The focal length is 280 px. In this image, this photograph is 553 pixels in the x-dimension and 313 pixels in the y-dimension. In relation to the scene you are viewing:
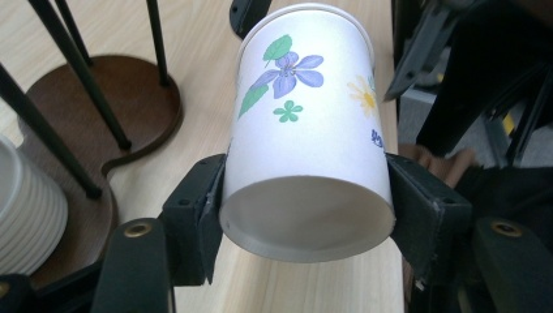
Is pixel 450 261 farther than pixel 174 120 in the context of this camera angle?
No

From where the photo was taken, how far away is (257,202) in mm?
72

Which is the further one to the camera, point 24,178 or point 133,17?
point 133,17

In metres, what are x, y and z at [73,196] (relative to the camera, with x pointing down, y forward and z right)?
(0.024, 0.168, -0.121)

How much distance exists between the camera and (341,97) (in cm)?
7.7

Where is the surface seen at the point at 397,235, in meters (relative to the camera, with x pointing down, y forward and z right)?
(0.023, 0.082, 0.035)

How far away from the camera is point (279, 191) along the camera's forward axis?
0.223 feet

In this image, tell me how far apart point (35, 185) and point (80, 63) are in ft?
0.203

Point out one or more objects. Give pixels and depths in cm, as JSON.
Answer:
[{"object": "cup", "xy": [307, 150], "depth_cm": 6.7}]

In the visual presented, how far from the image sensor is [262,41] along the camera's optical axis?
0.099 meters

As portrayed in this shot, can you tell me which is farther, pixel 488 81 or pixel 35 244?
pixel 488 81

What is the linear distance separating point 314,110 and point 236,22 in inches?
3.58

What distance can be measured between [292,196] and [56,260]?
0.495ft

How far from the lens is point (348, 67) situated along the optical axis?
0.282 ft

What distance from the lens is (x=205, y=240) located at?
6.9 cm

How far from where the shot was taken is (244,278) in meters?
0.169

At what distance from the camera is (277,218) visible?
0.077 metres

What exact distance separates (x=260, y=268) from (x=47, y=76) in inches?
8.34
